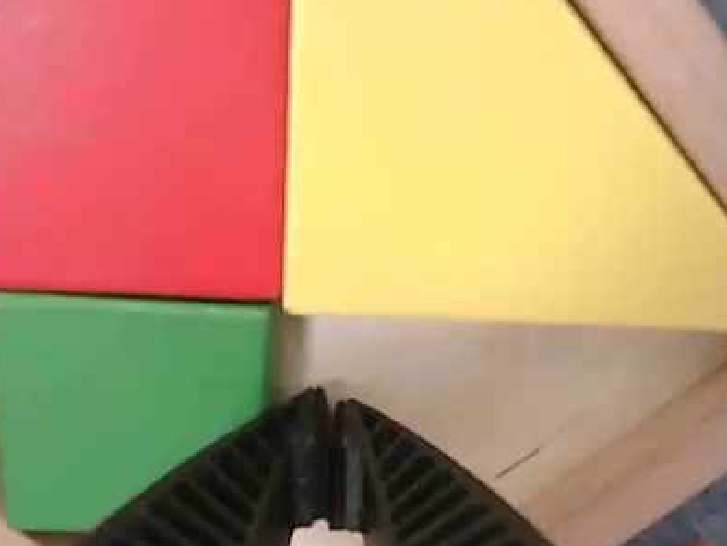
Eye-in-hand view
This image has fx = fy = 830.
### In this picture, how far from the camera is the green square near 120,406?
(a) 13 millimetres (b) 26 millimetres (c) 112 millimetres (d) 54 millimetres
(c) 112 millimetres

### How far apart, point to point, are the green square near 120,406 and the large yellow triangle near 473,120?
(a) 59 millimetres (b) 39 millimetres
(a) 59 millimetres

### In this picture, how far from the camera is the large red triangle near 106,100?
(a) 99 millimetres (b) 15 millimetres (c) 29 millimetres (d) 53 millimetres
(a) 99 millimetres

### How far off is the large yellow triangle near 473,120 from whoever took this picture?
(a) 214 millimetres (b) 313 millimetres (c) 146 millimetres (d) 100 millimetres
(d) 100 millimetres

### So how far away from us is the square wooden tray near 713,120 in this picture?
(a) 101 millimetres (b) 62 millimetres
(a) 101 millimetres

